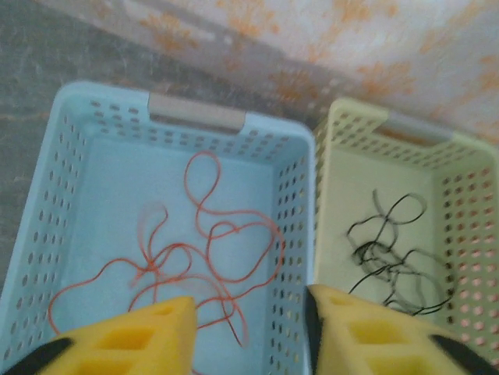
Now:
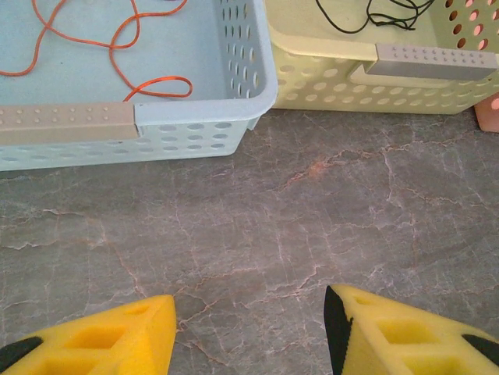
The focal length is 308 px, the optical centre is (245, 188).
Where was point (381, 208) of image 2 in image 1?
out of view
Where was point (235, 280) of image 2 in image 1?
out of view
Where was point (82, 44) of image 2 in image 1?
hidden
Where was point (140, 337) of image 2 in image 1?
on the gripper
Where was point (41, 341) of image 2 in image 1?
on the gripper
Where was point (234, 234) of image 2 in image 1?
out of view
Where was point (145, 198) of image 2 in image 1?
out of view
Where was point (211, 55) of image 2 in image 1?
[255, 342]
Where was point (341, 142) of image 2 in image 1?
out of view
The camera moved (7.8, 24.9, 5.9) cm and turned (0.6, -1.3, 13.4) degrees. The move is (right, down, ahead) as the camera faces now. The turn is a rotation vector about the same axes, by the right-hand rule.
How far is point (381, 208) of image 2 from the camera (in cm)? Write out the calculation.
Match in image 1: out of view, so can't triangulate
Estimated depth ≈ 23.2 cm
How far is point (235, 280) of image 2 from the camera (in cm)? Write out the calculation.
Match in image 1: out of view, so can't triangulate
Estimated depth ≈ 19.8 cm
